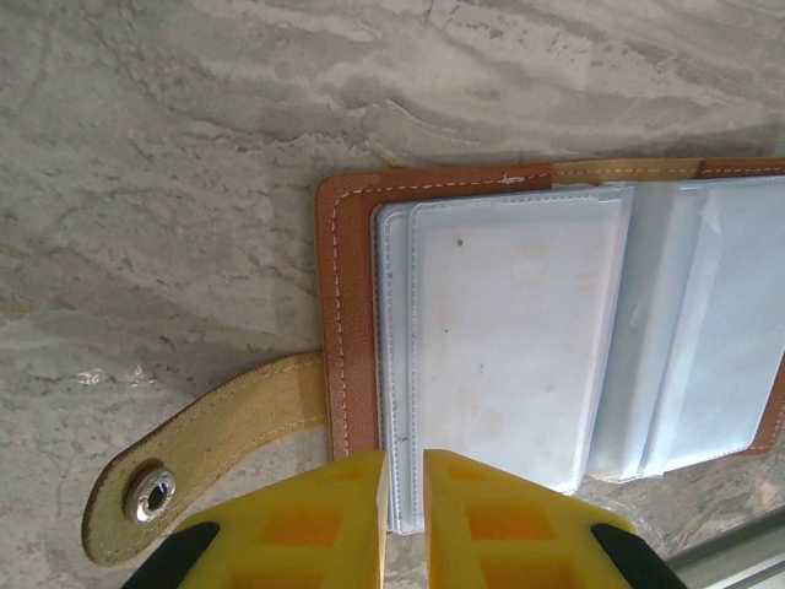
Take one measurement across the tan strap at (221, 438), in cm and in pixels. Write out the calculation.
Actual size: about 5.5 cm
Edge pixels: (82, 536), (321, 369)
Size in the image = sqrt((321 - 82)^2 + (536 - 369)^2) = 292 px
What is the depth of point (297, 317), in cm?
11.2
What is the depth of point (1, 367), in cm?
9.5
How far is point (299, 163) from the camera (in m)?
0.099
